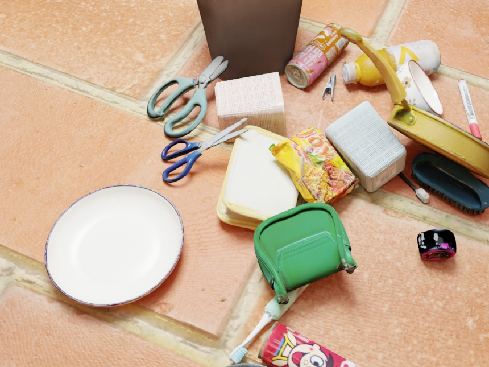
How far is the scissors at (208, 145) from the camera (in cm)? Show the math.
Opposite edges: (163, 179), (247, 118)
True span across the view ≈ 16.7 cm
Span in the image = √((247 - 163)² + (179 - 118)²) = 104 px
Focal length ≈ 520 px
Depth = focal length · true span / span in the image = 520 · 16.7 / 104 = 83.5 cm
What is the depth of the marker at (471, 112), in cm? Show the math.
Opposite edges: (460, 79), (477, 137)
True span across the view ≈ 11.4 cm
Span in the image = √((477 - 460)² + (137 - 79)²) = 60 px
Depth = focal length · true span / span in the image = 520 · 11.4 / 60 = 98.8 cm
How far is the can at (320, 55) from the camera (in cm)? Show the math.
Opposite edges: (340, 28), (288, 81)
True span across the view ≈ 14.4 cm
Span in the image = √((340 - 288)² + (81 - 28)²) = 74 px
Depth = focal length · true span / span in the image = 520 · 14.4 / 74 = 101.2 cm
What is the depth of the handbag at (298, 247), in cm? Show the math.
Opposite edges: (260, 269), (345, 229)
True span across the view ≈ 13.1 cm
Span in the image = √((345 - 260)² + (269 - 229)²) = 94 px
Depth = focal length · true span / span in the image = 520 · 13.1 / 94 = 72.5 cm
